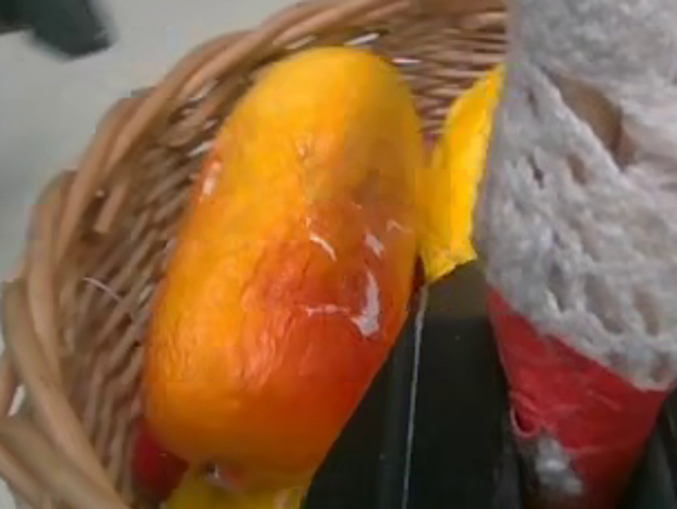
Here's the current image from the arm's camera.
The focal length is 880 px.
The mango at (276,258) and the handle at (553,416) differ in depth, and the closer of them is the handle.
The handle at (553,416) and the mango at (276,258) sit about 118 millimetres from each other.
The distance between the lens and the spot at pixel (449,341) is 70 millimetres.
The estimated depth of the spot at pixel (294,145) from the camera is 194 millimetres.
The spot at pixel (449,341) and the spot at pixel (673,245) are 20 millimetres apart.
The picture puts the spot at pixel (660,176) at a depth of 58 millimetres.
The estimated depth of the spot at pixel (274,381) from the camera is 165 millimetres.
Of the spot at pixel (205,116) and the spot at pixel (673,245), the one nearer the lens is the spot at pixel (673,245).
